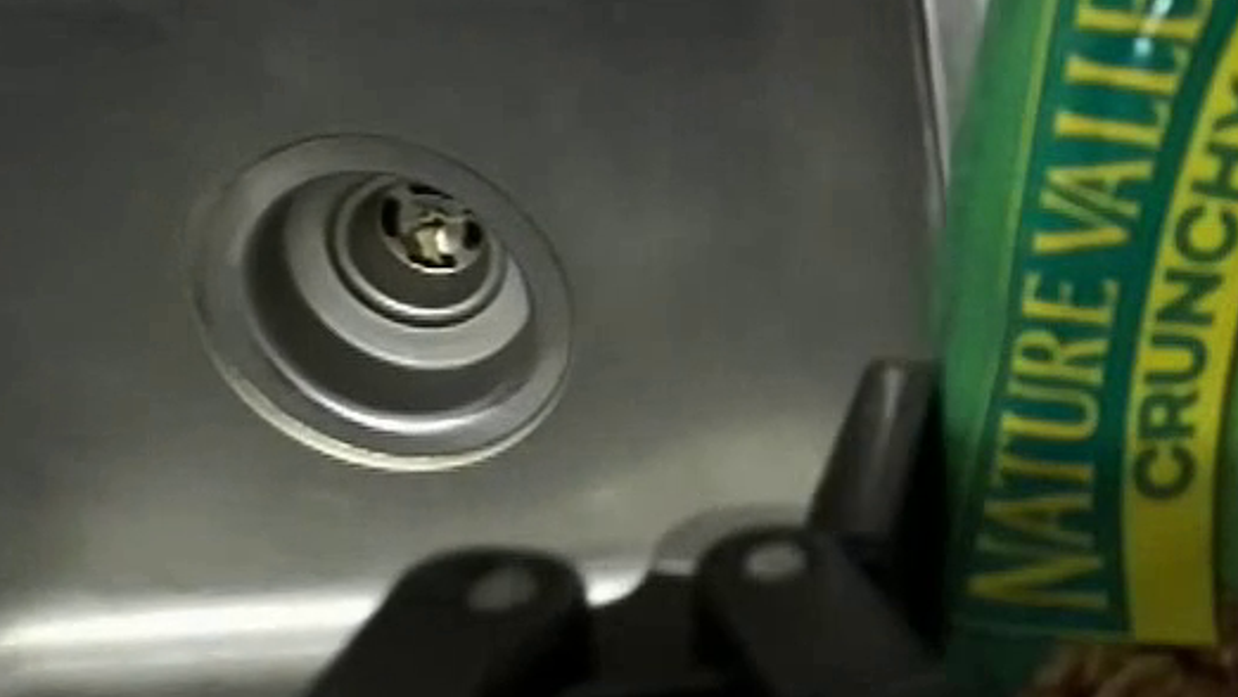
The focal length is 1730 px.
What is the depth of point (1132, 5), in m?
0.124
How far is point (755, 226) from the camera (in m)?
0.489
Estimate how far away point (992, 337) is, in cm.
13.8
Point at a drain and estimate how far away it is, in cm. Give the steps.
Position in the image: (378, 280)
Edges: (195, 302), (568, 302)
Size in pixels = 568 - 195 = 373 px
Actual size ~ 11.4 cm
Depth = focal length * actual size / size in pixels = 1730 * 11.4 / 373 = 52.9 cm
